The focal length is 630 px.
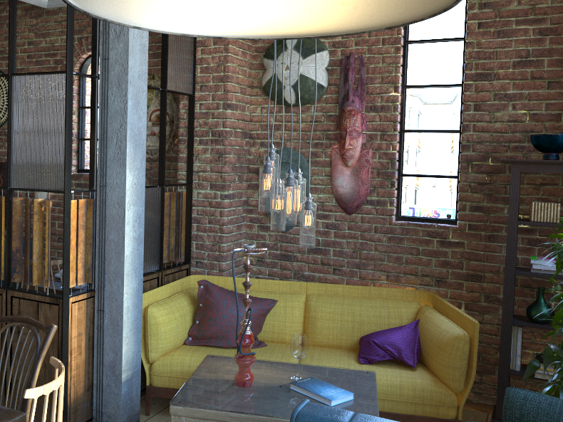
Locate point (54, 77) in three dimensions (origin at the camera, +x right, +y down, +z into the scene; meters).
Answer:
(-1.26, -0.74, 3.35)

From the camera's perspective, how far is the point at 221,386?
3.14m

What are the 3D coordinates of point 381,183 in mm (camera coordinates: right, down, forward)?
(692, -192, 4509)

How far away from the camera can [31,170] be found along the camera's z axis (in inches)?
136

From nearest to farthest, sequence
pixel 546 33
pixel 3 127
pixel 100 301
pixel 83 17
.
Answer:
pixel 100 301 → pixel 546 33 → pixel 83 17 → pixel 3 127

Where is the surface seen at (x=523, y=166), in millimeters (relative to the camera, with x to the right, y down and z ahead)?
(1397, -262, 3851)

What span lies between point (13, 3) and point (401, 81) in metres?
2.61

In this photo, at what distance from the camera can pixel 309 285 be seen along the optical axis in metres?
4.52

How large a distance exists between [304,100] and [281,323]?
1.60m

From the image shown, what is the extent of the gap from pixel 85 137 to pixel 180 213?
1.67 m

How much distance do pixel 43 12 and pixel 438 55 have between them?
353 centimetres

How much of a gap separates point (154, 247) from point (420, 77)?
2.19m

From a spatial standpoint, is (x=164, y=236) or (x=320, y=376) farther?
(x=164, y=236)

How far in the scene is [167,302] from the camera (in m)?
4.06

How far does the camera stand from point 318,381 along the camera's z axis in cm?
321

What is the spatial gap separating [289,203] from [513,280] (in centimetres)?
165

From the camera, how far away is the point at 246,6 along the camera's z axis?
42.5 inches

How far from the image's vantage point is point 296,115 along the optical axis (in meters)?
4.71

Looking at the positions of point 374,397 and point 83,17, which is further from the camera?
point 83,17

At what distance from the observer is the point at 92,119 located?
3569 millimetres

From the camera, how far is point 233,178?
464 centimetres

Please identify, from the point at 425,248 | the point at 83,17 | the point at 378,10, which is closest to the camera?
the point at 378,10

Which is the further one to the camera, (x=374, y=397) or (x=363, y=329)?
(x=363, y=329)
